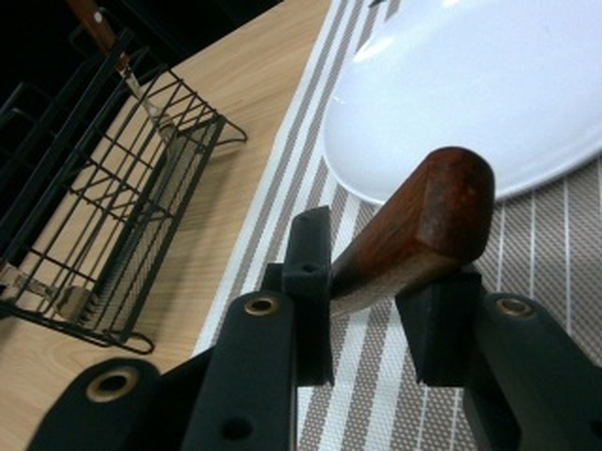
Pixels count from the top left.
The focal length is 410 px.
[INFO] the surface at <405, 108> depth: 25.9 centimetres
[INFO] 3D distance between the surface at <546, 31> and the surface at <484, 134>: 7.3 centimetres
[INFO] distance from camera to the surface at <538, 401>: 5.0 centimetres
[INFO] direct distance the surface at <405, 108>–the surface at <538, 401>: 23.4 centimetres
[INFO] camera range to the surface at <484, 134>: 20.8 centimetres
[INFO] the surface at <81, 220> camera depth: 56.9 centimetres
